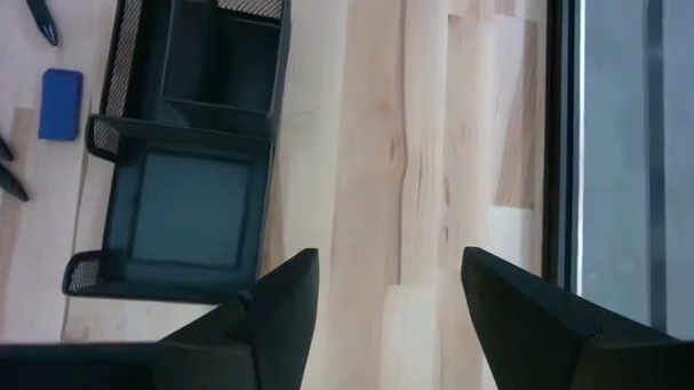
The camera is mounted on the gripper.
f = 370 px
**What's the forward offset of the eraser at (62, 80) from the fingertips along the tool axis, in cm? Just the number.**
16.6

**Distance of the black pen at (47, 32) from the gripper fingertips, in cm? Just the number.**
29.5

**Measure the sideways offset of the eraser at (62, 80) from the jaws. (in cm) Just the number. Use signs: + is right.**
-21.4

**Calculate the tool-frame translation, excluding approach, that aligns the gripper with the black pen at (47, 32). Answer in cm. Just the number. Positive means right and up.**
-22.3, 7.8

